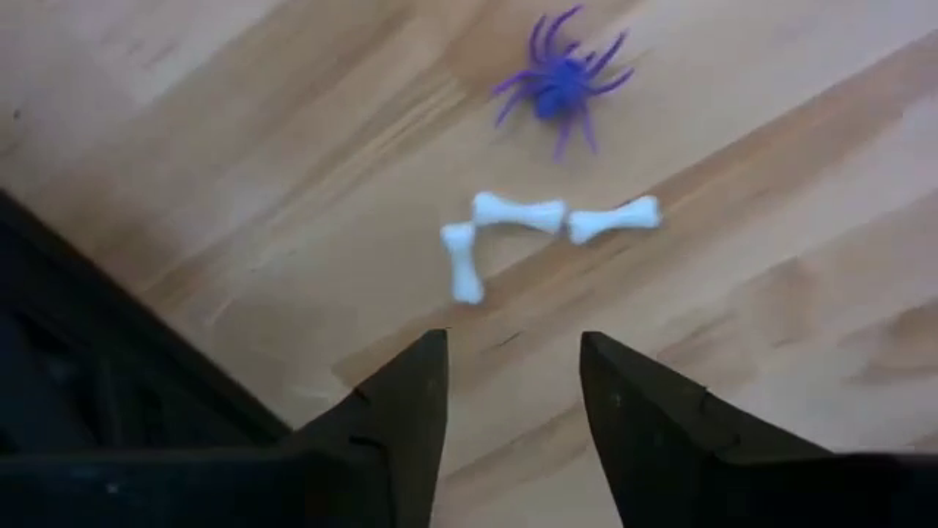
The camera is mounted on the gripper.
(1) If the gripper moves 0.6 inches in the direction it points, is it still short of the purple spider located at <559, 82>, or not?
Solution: Yes.
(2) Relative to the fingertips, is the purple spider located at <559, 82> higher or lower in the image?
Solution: The purple spider located at <559, 82> is higher in the image.
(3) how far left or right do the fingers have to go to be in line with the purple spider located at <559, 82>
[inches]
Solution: Close to 0.4 inches right.
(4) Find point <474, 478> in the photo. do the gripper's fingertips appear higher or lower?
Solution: In the photo, the gripper's fingertips appear higher than point <474, 478>.
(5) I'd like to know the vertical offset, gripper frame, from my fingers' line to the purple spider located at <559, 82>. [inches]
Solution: Should be 2.3 inches up.
